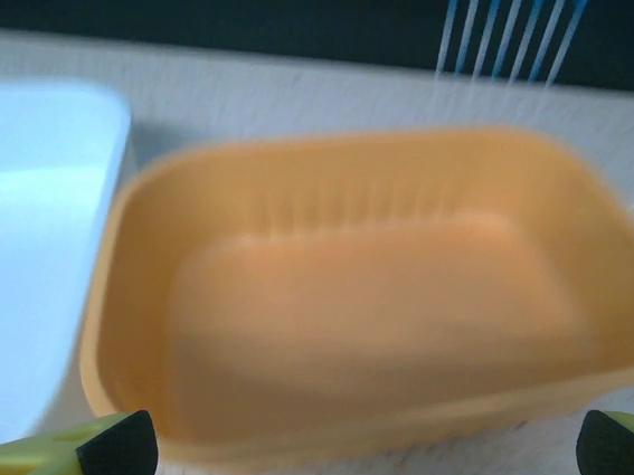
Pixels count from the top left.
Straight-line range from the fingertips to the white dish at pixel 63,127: 11.6 in.
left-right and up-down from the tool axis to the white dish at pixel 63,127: Left by 7.6 in, up by 1.3 in.
